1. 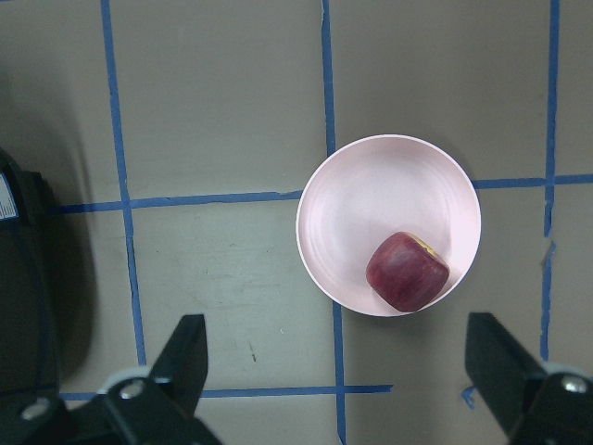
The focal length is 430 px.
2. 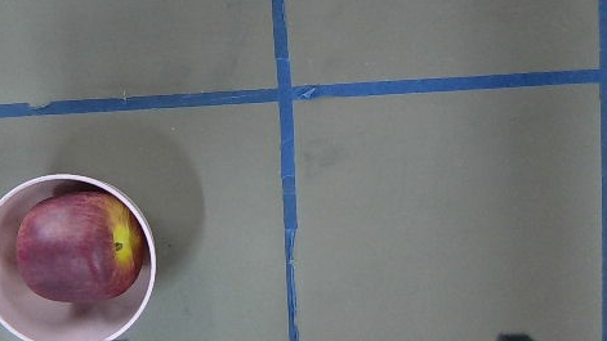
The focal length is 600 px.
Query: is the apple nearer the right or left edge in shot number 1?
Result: right
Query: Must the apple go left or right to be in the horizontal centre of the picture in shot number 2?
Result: right
